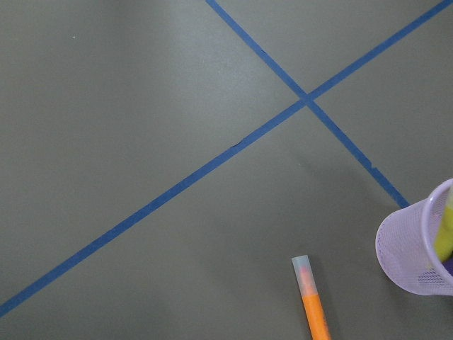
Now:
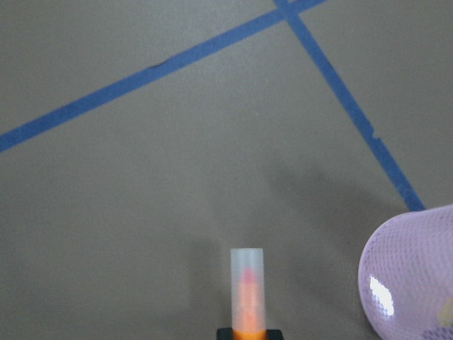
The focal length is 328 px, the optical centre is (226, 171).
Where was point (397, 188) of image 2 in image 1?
[391, 195]
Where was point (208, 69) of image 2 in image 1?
[266, 142]
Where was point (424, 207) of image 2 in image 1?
[409, 204]
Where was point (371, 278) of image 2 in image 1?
[383, 249]
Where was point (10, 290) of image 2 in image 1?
[182, 282]
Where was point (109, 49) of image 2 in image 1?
[208, 140]
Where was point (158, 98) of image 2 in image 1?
[241, 164]
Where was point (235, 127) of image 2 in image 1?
[288, 174]
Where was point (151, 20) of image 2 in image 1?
[228, 119]
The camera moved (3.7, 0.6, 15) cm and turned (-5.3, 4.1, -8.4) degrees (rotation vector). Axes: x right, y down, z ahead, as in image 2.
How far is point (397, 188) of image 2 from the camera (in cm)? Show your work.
In image 1: (391, 195)
Lens distortion: small
With the camera's turn undone = (391, 195) rotated by (5.3, -4.1, 8.4) degrees = (359, 186)
Disparity in x = 359 - 397 = -38 px
Pixels from centre = 359 - 226 = 133 px
Depth = (focal length * move right - pixels from centre * move ahead) / disparity = (328 * 3.7 - 133 * 15) / (-38) = (1213.6 - 1995) / (-38) = -781.4 / (-38) = 20.6 cm
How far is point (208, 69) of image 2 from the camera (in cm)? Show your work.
In image 1: (266, 142)
Lens distortion: small
With the camera's turn undone = (266, 142) rotated by (5.3, -4.1, 8.4) degrees = (249, 116)
Disparity in y = 116 - 69 = 47 px
Pixels from centre = 116 - 171 = -55 px
Depth = (focal length * move down - pixels from centre * move ahead) / disparity = (328 * 0.6 - (-55) * 15) / 47 = (196.8 - (-825)) / 47 = 1021.8 / 47 = 21.7 cm
